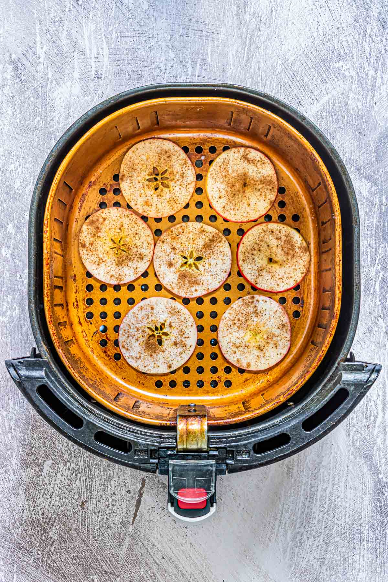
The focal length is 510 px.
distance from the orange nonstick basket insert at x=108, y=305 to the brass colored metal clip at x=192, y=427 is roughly 134 millimetres
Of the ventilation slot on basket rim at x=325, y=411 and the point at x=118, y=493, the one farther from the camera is the point at x=118, y=493.
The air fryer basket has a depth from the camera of 354 millimetres.
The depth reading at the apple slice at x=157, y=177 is 427 millimetres.
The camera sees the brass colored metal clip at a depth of 350 millimetres.
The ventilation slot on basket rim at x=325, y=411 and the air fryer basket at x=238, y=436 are 66 millimetres apart.
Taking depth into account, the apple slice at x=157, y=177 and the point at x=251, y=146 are 83 millimetres apart.
